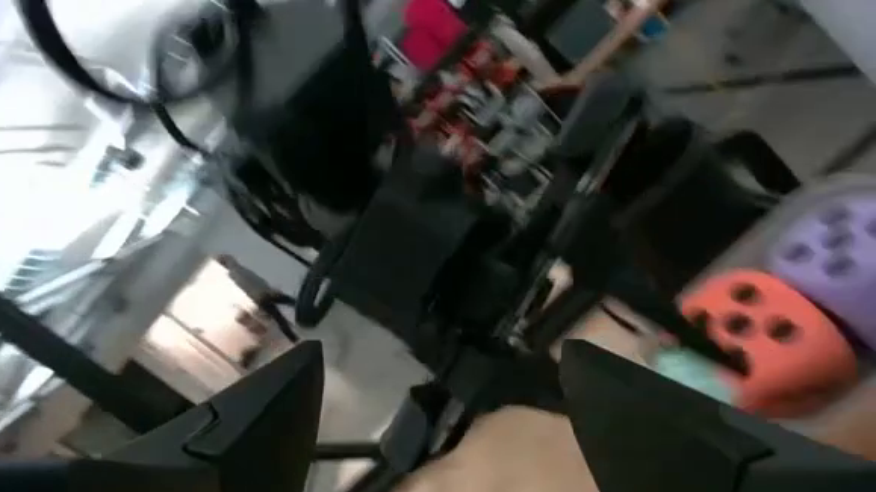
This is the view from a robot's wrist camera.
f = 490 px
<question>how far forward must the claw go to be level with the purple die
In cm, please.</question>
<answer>~20 cm.</answer>
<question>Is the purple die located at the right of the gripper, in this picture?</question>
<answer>Yes.</answer>
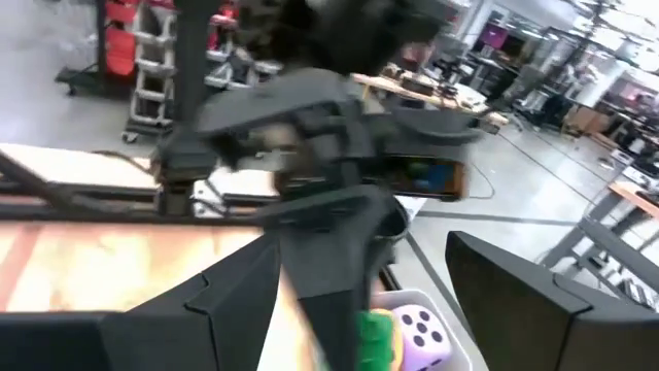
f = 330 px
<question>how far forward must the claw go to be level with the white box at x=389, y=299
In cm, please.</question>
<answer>~31 cm.</answer>
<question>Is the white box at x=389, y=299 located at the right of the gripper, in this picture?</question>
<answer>Yes.</answer>
